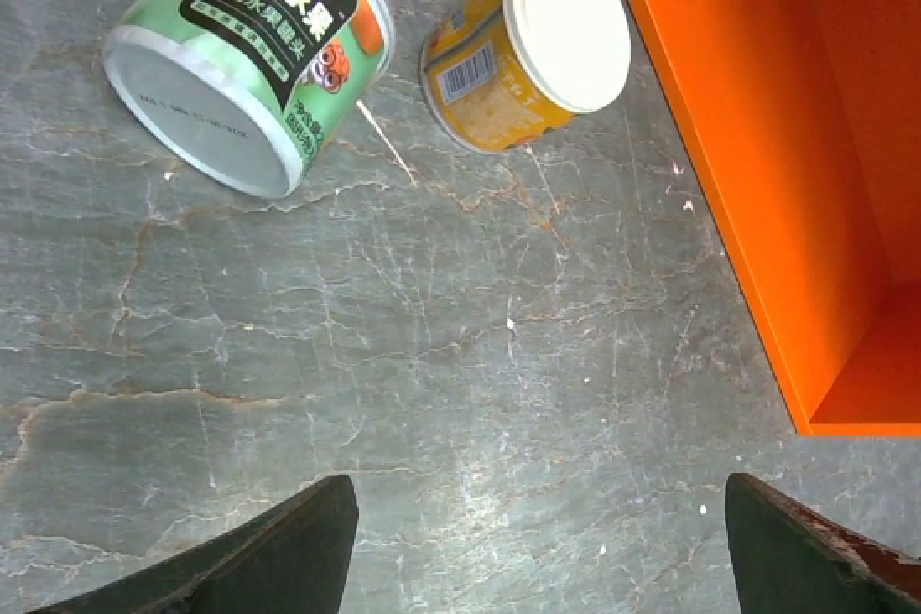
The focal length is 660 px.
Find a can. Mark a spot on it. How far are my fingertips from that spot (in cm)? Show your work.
Where the fingertips would meet: at (536, 486), depth: about 14.9 cm
Can: at (244, 84), depth: about 18.8 cm
Ahead = object depth - fingertip depth = 18.8 - 14.9 = 3.9 cm
Right of the fingertips: about -8.5 cm
Down from the fingertips: about -11.1 cm
Distance = sqrt(ahead^2 + right^2 + down^2) = sqrt(3.9^2 + (-8.5)^2 + (-11.1)^2) = 14.5 cm
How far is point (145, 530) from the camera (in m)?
0.22
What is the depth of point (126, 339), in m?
0.22
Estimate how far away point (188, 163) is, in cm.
23.5
